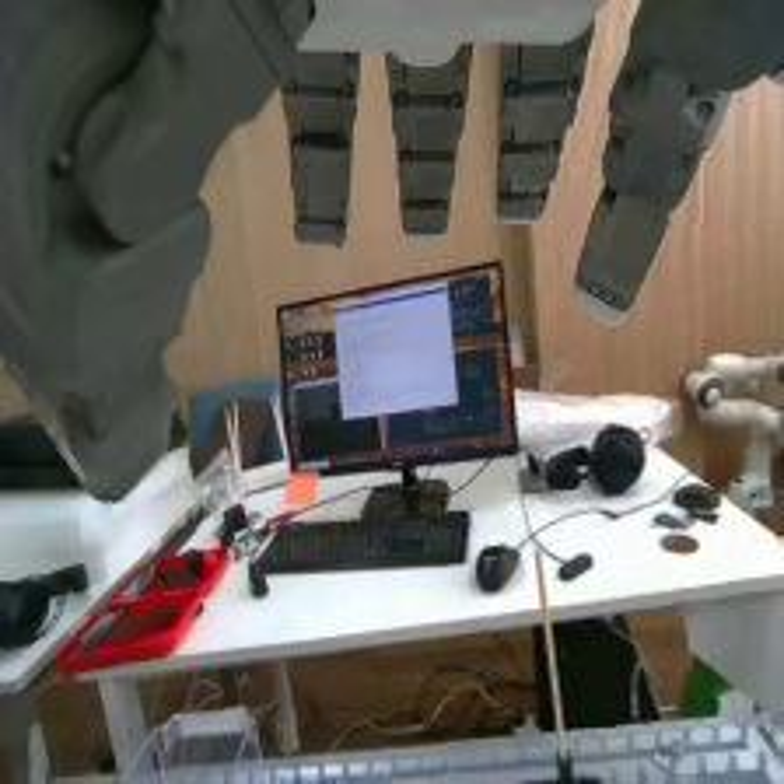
What is the maximum extent of the monitor, in mm?
518
Range to the monitor, in mm?
1076
